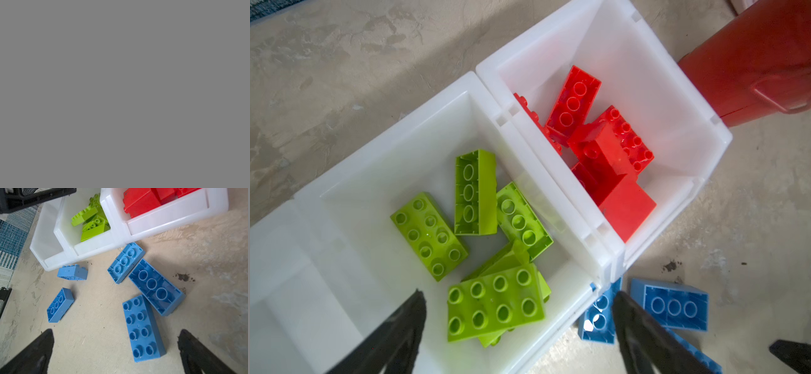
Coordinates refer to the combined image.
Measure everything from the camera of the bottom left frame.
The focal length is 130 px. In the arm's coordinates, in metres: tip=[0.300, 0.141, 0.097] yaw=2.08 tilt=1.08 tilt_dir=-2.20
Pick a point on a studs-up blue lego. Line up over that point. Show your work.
Studs-up blue lego: at (143, 327)
Going straight down, the gripper lands at: (151, 335)
Gap right in the image ≈ -0.005 m
Gap up in the image ≈ 0.007 m
Image right, in the arm's axes = (cos(yaw), sin(yaw)) = (cos(2.08), sin(2.08)) = (-0.487, 0.873)
Image up, in the arm's axes = (-sin(yaw), cos(yaw)) = (-0.873, -0.487)
Move = gap right × image right + gap up × image up = -0.005 × (-0.487, 0.873) + 0.007 × (-0.873, -0.487) = (-0.004, -0.008) m
New position = tip + move = (0.300, 0.141) + (-0.004, -0.008) = (0.296, 0.133) m
Distance to move = √((-0.004)² + (-0.008)²) = 0.009 m
Lined up already (within 0.02 m)? 0.009 < 0.02, so yes
